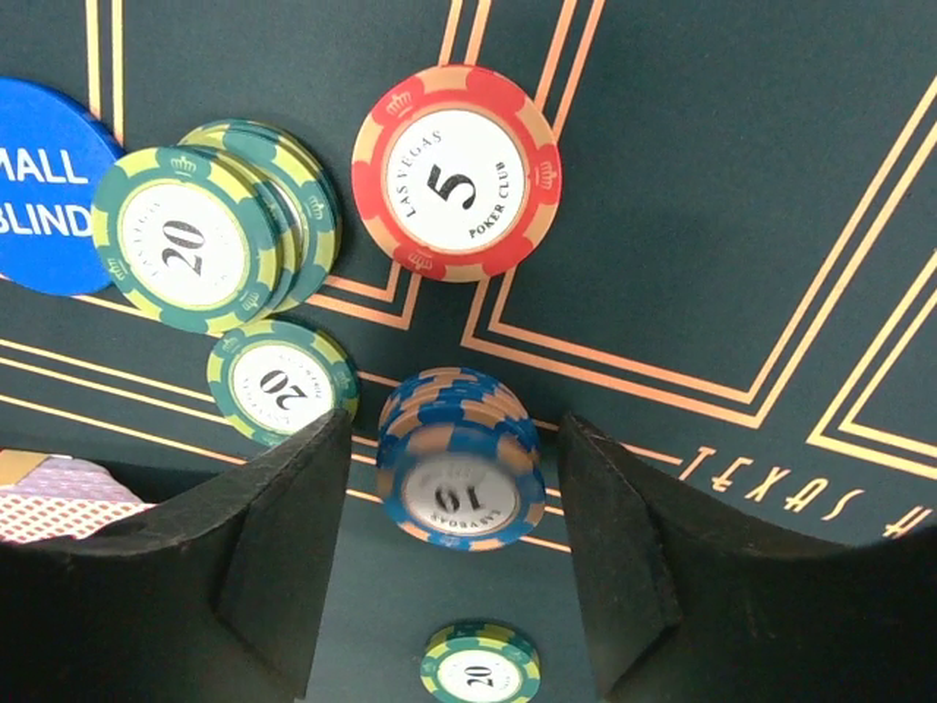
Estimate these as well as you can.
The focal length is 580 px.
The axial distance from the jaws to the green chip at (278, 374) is 7 millimetres.
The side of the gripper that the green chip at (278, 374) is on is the left.
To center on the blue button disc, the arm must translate left.
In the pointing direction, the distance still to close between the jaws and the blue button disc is 30 millimetres.
